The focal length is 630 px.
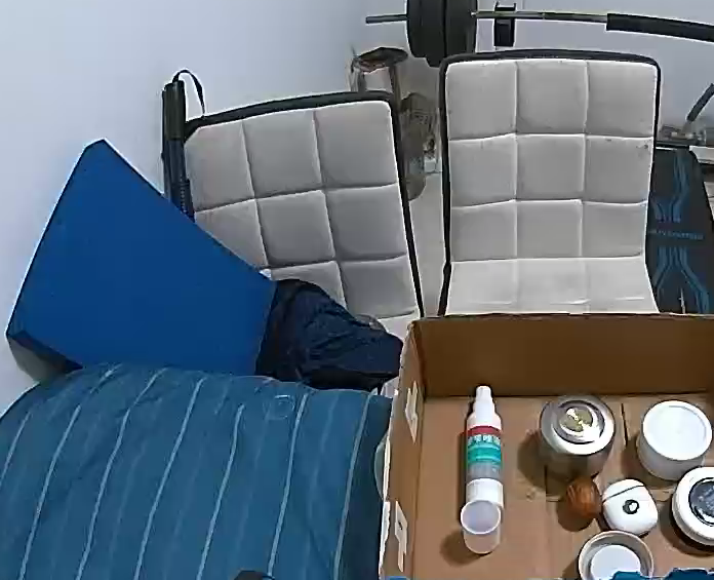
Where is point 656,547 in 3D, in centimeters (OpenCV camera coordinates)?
(24.2, 21.2, 44.8)

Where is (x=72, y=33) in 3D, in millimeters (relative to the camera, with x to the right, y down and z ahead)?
(-401, -349, 743)

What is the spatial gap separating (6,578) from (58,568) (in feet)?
0.217

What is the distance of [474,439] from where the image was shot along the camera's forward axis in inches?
20.98

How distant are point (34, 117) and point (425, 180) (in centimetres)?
160.1

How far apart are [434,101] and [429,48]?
0.416 metres

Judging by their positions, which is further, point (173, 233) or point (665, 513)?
point (173, 233)

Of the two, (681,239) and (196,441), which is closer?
(196,441)

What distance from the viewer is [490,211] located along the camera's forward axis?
1.149 m

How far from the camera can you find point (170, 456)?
0.602 metres

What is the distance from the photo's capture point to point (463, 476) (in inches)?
21.25

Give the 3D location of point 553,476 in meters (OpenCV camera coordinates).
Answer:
(0.172, 0.165, 0.522)

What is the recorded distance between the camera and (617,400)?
1.861 feet

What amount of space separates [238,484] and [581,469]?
12.49 inches

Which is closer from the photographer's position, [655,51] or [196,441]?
[196,441]

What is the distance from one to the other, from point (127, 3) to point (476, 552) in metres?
0.874

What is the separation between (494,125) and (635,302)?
412mm

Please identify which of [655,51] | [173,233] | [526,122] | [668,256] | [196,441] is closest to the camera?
[196,441]

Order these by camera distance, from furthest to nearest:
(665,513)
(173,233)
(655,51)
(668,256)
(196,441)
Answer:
(655,51)
(668,256)
(173,233)
(196,441)
(665,513)

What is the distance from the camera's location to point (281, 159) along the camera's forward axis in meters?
1.008

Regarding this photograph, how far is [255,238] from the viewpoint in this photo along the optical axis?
1081 mm

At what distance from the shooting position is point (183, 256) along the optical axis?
0.911m

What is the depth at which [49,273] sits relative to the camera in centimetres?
71.7
